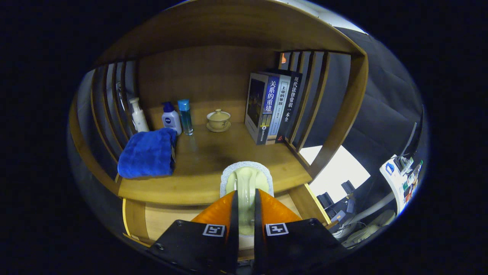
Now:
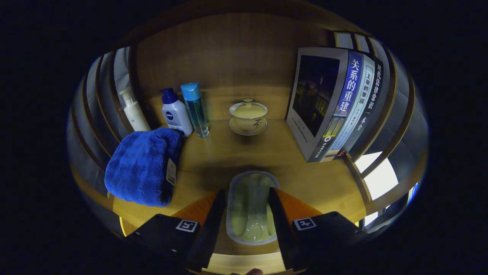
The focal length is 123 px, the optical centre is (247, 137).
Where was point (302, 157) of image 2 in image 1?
[253, 143]
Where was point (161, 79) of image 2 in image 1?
[158, 94]
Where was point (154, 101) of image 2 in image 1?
[153, 110]
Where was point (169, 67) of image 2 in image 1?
[165, 85]
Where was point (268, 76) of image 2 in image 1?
[231, 93]
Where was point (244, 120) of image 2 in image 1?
[216, 122]
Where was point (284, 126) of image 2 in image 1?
[243, 126]
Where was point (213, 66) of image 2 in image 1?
[196, 87]
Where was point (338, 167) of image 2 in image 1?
[280, 147]
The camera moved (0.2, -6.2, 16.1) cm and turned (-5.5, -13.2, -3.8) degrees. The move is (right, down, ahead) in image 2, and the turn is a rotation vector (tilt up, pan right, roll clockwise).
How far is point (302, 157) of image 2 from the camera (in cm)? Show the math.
In image 1: (253, 143)
Lens distortion: too large to triangulate
Depth ~ 22.2 cm
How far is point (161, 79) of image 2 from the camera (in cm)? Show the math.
In image 1: (158, 94)
Lens distortion: too large to triangulate
Depth ~ 25.0 cm
